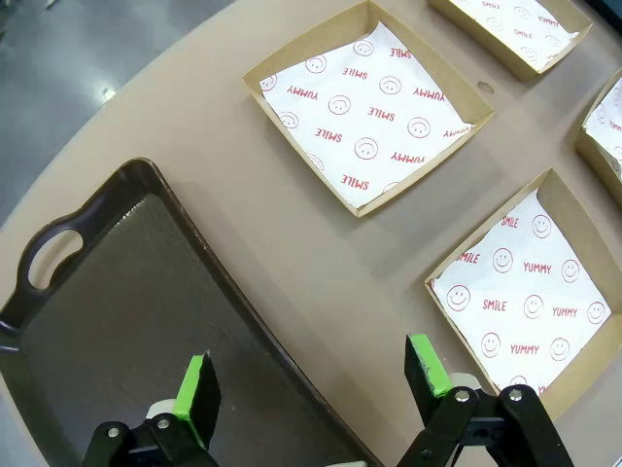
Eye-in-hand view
At what distance from the camera does the boxes at 369,102 appear (centimeters)? Digits only. 26.2
how far between point 138,225 and the boxes at 369,102
In centimeters, please. Digits only. 21.3
How far away does point 438,273 sit from the point where this was shot (centimeters)? Digits only. 23.4
What is the Euclidean distance between point 156,303 and point 271,49 (centimeters)? Digits only. 23.8
Going by depth from the camera, is point 156,303 the nearer one relative to point 61,68? Yes
Quick one: depth of point 271,49 (centimeters)? Digits only. 28.5
